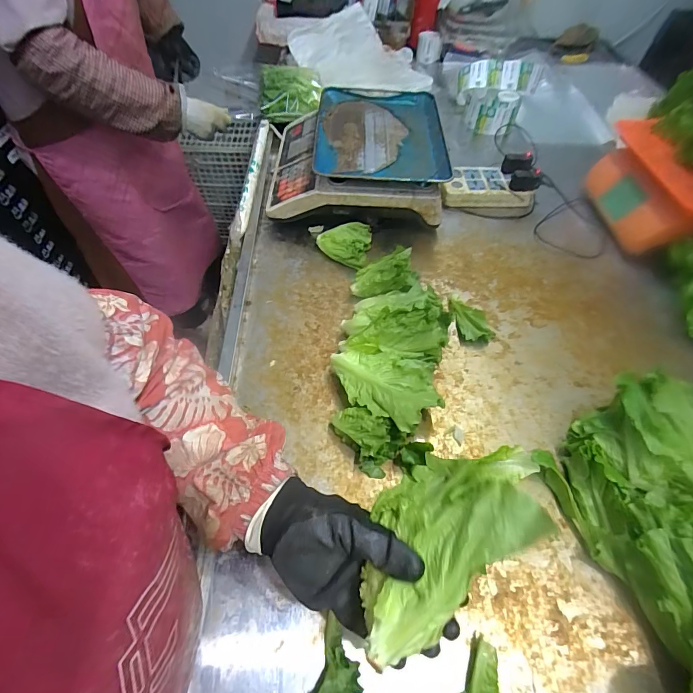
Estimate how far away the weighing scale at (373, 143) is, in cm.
75.7
